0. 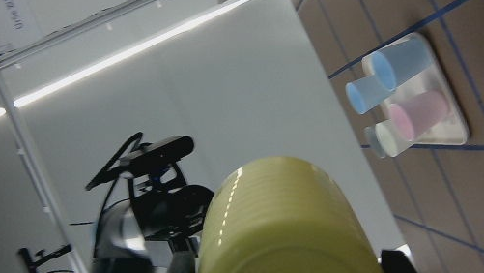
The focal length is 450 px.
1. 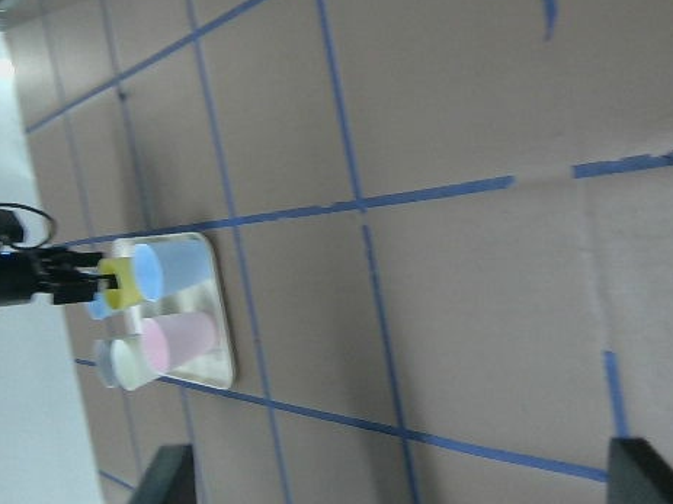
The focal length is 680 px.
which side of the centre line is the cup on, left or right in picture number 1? left
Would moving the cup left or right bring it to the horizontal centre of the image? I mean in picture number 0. left
